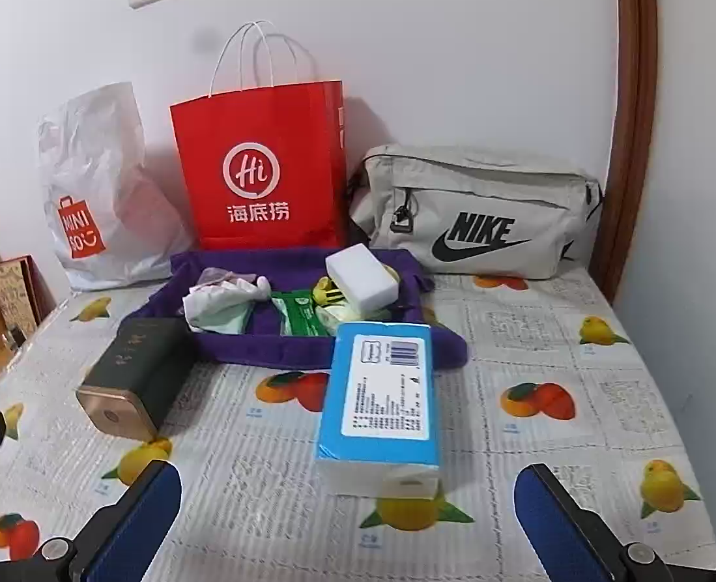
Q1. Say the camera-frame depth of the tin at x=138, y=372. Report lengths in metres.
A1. 0.330

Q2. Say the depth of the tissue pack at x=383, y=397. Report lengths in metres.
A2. 0.304

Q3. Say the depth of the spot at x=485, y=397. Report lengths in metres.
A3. 0.376

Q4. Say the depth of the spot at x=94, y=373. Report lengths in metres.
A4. 0.329

